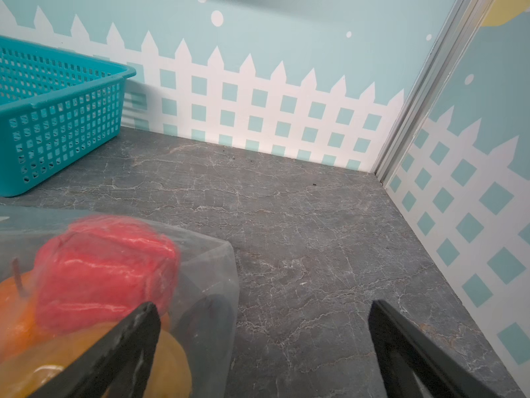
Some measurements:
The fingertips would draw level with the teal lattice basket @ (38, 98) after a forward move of 181 millimeters.
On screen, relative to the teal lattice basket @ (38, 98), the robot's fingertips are lower.
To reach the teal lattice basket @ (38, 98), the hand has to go left.
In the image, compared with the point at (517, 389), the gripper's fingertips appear higher.
